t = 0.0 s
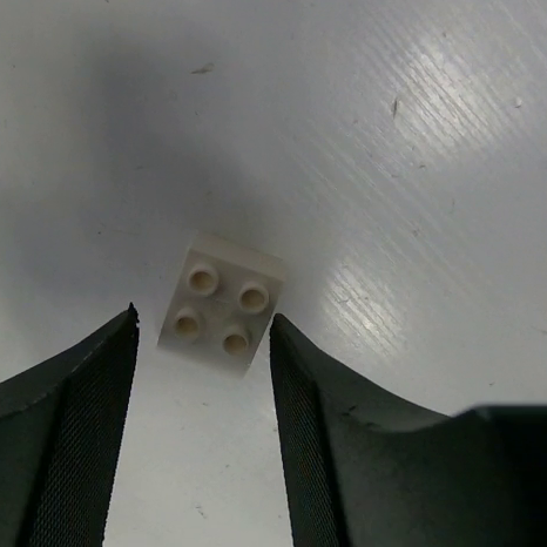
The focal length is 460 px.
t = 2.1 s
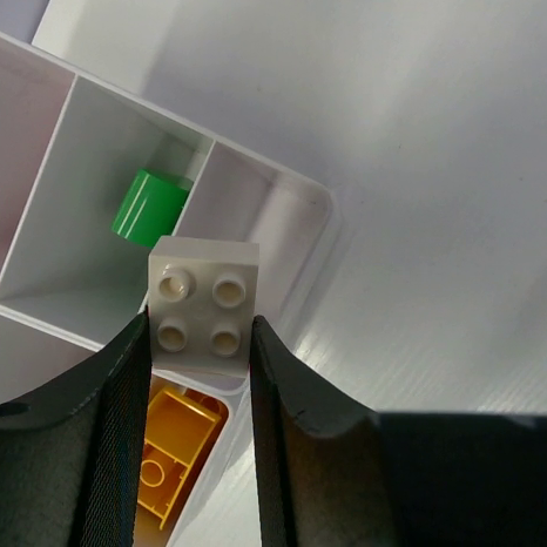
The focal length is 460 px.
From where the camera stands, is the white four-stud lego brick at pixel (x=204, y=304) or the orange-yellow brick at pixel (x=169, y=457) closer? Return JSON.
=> {"answer": "white four-stud lego brick"}
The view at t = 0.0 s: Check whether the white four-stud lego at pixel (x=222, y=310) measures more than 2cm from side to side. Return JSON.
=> {"answer": true}
